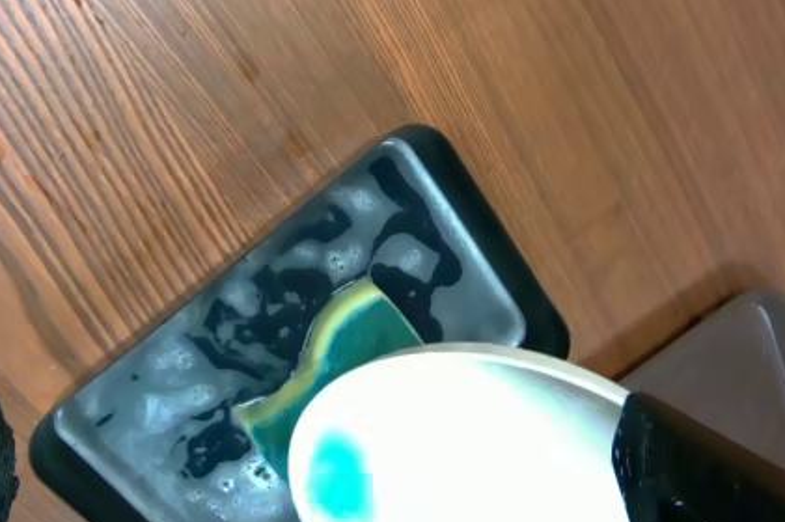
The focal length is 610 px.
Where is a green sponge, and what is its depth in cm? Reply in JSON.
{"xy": [360, 330], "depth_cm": 36.1}
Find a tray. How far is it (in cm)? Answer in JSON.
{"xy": [146, 455], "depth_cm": 34.5}
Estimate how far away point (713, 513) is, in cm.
7.2
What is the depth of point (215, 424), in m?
0.353
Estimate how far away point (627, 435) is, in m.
0.092
